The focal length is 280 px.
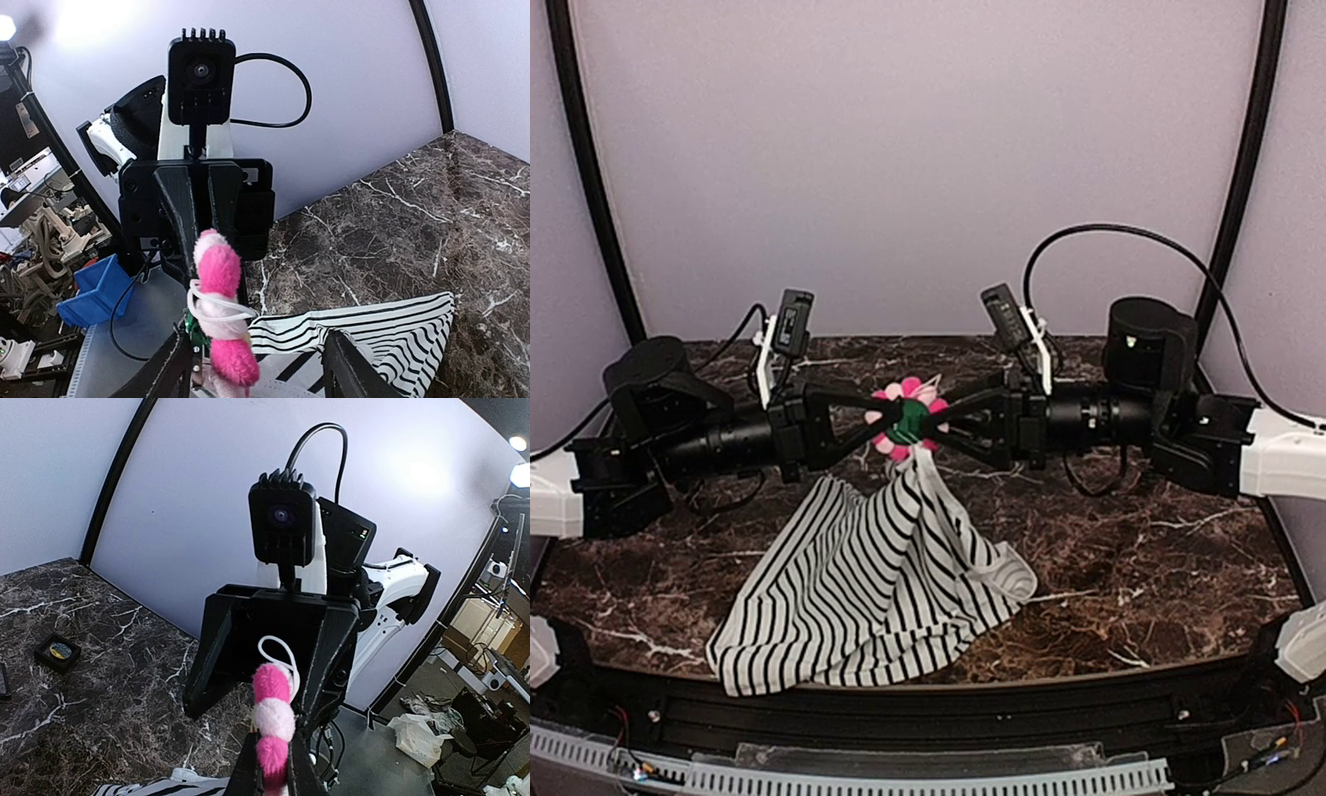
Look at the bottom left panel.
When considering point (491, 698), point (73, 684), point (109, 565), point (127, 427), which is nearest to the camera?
point (73, 684)

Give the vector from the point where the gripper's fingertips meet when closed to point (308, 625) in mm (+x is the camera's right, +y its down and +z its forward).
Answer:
(27, -34, 86)

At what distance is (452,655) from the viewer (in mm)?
650

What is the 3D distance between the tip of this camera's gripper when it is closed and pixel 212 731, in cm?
44.7

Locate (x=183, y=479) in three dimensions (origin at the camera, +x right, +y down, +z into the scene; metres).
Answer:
(-0.210, -0.303, 0.693)

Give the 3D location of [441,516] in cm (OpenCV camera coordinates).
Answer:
(46.0, -19.8, 61.2)

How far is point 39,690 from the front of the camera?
34.0cm

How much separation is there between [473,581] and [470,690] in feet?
11.482

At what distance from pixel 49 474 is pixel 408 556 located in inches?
31.19

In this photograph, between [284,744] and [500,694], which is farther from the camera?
[500,694]

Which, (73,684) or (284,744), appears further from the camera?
(73,684)

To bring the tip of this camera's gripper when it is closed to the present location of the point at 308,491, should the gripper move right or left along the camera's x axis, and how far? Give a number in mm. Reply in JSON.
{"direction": "right", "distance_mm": 22}

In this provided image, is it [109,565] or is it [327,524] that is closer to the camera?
[327,524]

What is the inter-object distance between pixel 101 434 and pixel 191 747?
75.3 cm

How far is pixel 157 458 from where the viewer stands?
2.257ft

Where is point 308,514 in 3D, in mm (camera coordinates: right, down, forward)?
(25, -44, 151)

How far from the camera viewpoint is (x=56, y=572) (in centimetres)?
62.2

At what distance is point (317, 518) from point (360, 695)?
75.5cm

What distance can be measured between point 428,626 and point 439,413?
0.584m

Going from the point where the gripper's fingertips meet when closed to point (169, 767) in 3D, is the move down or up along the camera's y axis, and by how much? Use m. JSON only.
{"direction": "down", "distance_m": 0.213}

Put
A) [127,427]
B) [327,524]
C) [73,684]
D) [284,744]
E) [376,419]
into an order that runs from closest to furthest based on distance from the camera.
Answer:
[284,744], [327,524], [73,684], [376,419], [127,427]

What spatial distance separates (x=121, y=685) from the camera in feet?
1.509

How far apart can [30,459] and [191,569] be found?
501 millimetres

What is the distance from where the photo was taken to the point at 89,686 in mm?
413

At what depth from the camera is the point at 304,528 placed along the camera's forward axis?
157 millimetres

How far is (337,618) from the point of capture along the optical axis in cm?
15.9

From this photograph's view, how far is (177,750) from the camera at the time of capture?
0.404m
